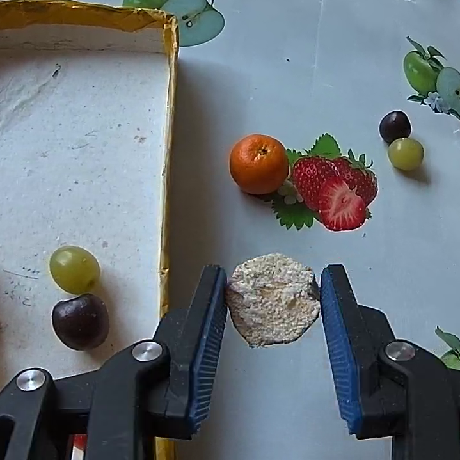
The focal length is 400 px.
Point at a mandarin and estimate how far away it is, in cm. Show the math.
Pixel: (259, 164)
Opposite edges: (251, 134), (266, 195)
Size in pixels = sqrt((266 - 251)**2 + (195 - 134)**2) = 63 px
Real size ~ 3.6 cm
Depth = focal length * real size / size in pixels = 400 * 3.6 / 63 = 22.9 cm
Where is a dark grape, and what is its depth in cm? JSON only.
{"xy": [80, 321], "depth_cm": 15.5}
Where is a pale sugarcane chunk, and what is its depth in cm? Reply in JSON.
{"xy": [272, 306], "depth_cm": 11.8}
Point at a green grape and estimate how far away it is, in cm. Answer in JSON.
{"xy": [406, 153], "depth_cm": 26.7}
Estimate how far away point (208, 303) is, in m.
0.10
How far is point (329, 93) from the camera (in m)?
0.30
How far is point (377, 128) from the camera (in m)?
0.29
